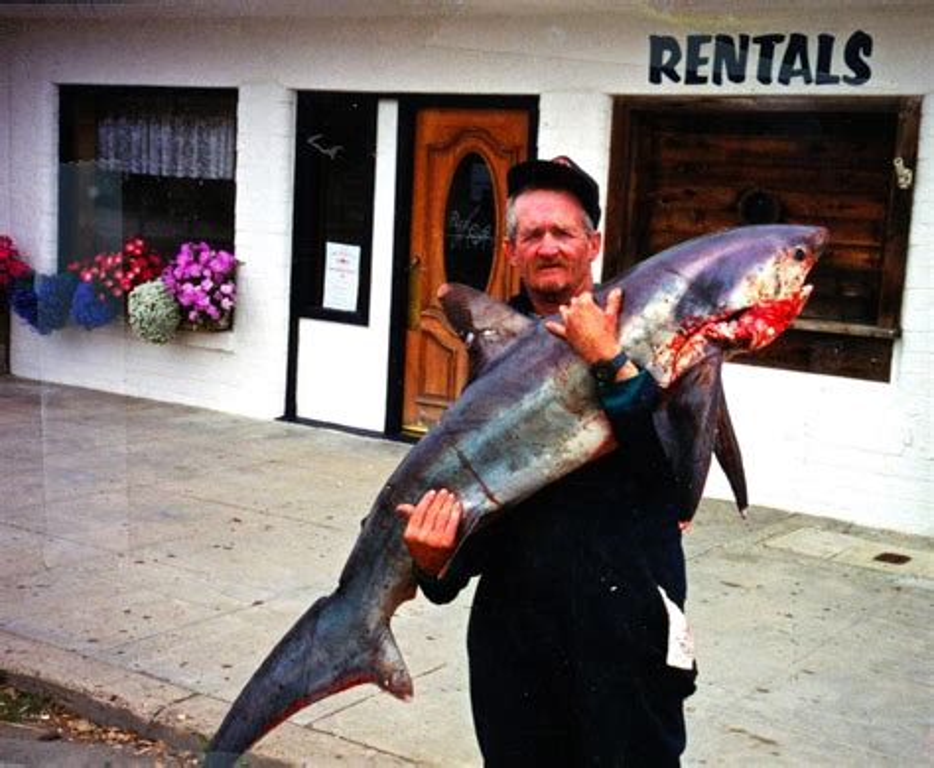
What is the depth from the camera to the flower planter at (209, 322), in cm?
885.9
